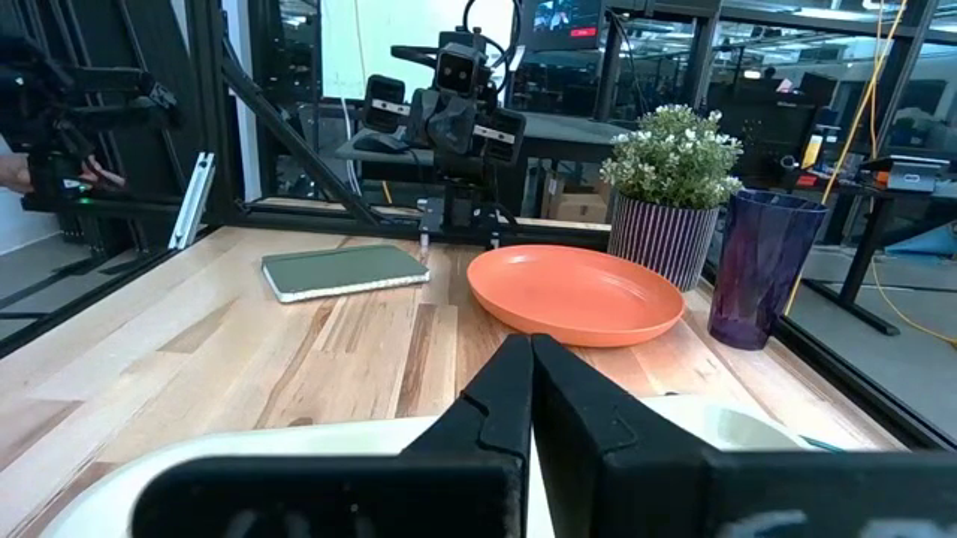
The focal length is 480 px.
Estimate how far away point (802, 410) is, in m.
0.422
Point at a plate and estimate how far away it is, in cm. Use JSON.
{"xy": [573, 293], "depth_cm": 62.5}
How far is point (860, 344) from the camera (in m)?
2.637
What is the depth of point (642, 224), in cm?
63.1
